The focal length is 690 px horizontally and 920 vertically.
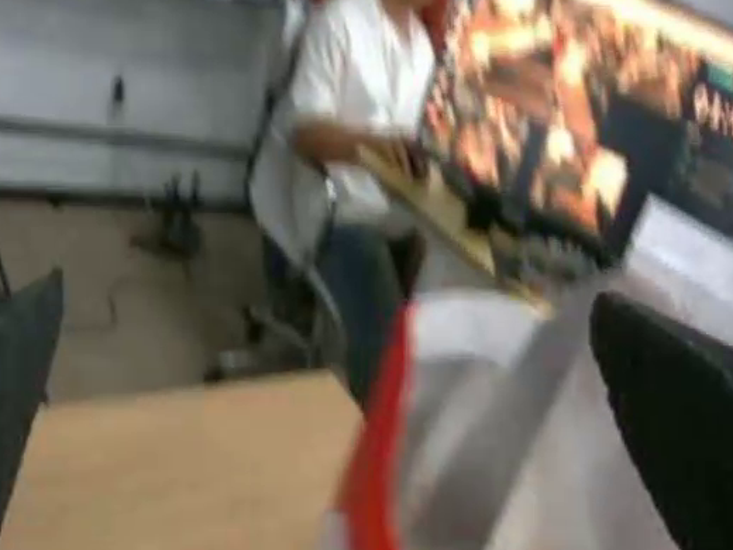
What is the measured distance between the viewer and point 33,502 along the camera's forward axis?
21.44 inches

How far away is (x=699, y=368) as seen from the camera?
0.109 m

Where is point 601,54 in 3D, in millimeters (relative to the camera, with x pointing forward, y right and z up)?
(1379, 435, 311)

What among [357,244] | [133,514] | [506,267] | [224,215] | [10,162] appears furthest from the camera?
[224,215]

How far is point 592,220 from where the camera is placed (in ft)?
4.664

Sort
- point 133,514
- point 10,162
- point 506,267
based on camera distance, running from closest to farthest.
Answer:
point 133,514 → point 506,267 → point 10,162

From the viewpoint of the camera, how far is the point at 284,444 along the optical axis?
0.747 m

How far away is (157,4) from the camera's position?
2.847 meters

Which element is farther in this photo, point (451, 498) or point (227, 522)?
point (227, 522)

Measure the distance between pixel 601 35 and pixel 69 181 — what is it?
2.267 m

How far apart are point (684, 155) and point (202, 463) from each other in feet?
3.528

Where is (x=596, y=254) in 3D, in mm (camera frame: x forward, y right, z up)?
(1432, 448, 28)

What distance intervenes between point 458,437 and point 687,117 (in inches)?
44.41

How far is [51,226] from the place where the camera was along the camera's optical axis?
2.723 meters

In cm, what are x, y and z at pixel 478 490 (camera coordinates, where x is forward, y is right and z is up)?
(42.2, 6.6, -9.7)

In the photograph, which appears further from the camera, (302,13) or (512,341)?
(302,13)

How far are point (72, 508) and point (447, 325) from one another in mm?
370

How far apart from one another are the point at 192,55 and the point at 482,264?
2.022 metres

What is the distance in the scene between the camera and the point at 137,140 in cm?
295.4

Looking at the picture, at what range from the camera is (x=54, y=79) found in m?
2.675

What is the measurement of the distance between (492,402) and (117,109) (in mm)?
2804

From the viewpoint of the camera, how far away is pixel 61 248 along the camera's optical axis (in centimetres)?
261.8
